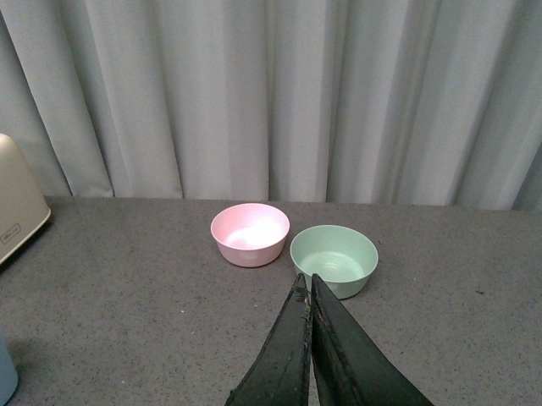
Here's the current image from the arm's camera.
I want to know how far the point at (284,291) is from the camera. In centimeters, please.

Somewhere near 46.2 cm.

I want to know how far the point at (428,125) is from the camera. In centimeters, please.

Somewhere near 60.5 cm.

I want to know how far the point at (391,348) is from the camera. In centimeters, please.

Somewhere near 38.5 cm.

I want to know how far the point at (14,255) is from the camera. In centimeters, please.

Somewhere near 53.1 cm.

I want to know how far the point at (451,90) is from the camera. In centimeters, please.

Somewhere near 55.7 cm.

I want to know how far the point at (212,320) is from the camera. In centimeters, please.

Somewhere near 42.1 cm.

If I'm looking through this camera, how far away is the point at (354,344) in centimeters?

The depth is 7.2 cm.

